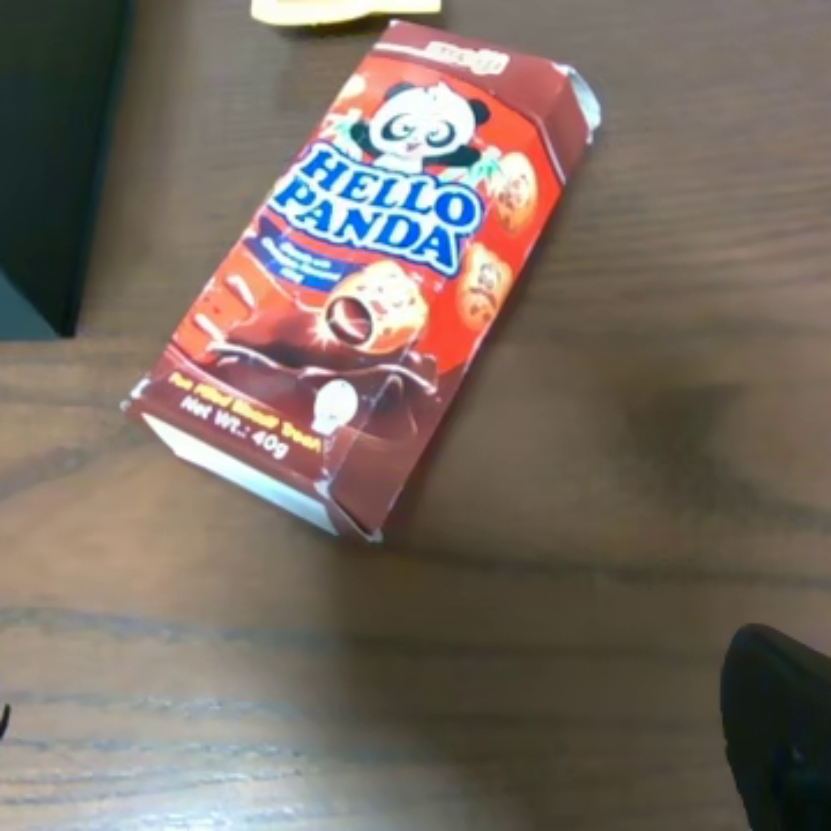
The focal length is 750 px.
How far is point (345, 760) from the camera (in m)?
0.185
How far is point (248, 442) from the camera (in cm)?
17.4
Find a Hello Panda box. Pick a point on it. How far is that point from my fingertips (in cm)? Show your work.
Where the fingertips would meet: pixel (344, 687), depth ≈ 9.5 cm
Hello Panda box: pixel (365, 266), depth ≈ 18.7 cm
Forward = object depth − fingertip depth = 18.7 − 9.5 = 9.2 cm
Right of the fingertips ≈ 0.5 cm
Down from the fingertips ≈ -7.1 cm
Straight-line distance = √(forward² + right² + down²) = √(9.2² + 0.5² + (-7.1)²) = 11.6 cm
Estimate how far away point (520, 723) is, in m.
0.186
